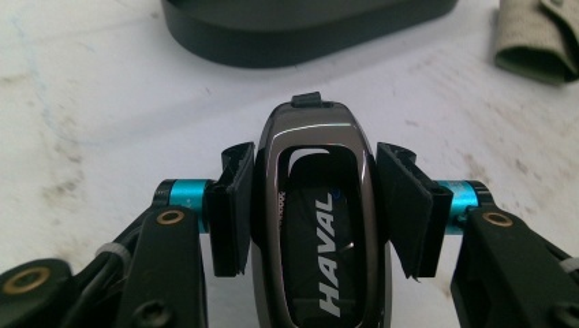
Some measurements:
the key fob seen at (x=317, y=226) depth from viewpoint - 9.3 cm
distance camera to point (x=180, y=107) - 18.3 cm
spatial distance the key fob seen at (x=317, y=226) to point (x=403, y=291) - 7.2 cm
